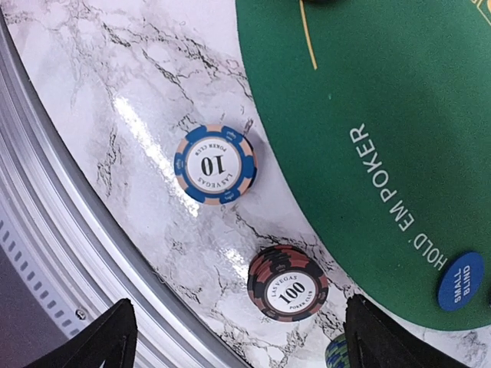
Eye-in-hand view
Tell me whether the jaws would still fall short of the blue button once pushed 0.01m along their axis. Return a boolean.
True
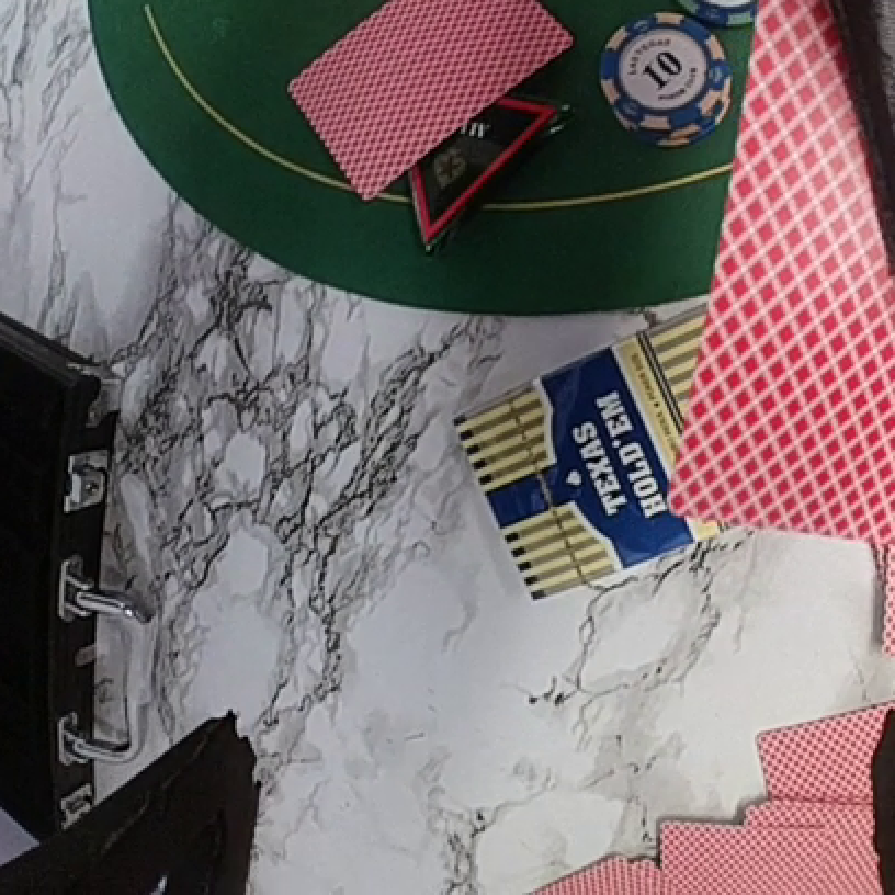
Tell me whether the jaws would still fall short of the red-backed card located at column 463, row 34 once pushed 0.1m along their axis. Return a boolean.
True
